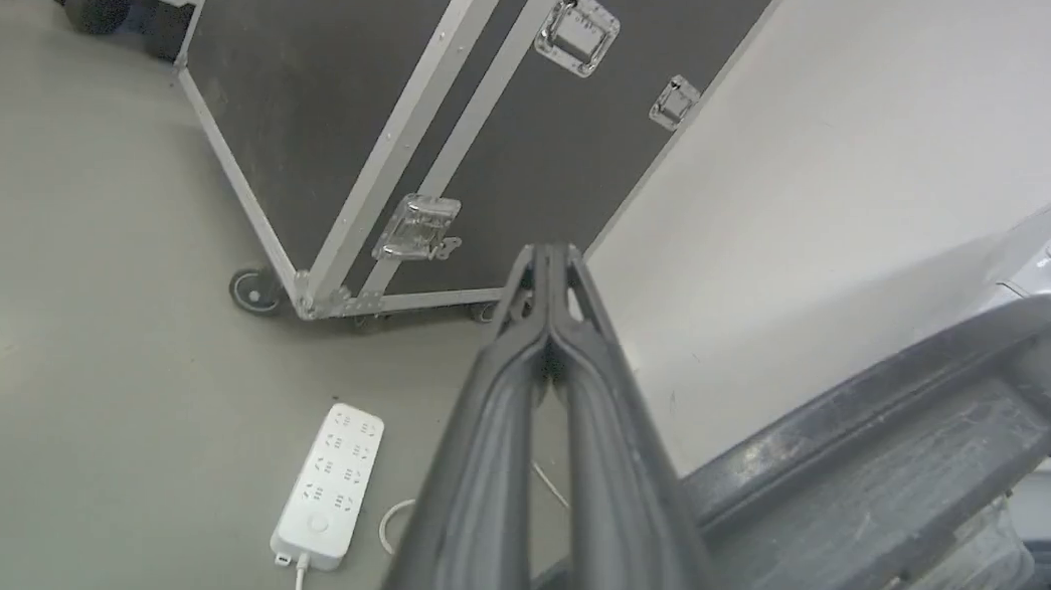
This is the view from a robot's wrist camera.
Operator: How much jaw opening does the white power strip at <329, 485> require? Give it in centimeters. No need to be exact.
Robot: 9
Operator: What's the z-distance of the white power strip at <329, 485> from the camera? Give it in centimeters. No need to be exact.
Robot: 69
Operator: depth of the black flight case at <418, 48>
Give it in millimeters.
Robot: 636
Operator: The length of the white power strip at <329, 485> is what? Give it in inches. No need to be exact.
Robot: 9
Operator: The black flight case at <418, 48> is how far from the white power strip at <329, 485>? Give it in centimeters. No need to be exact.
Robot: 62
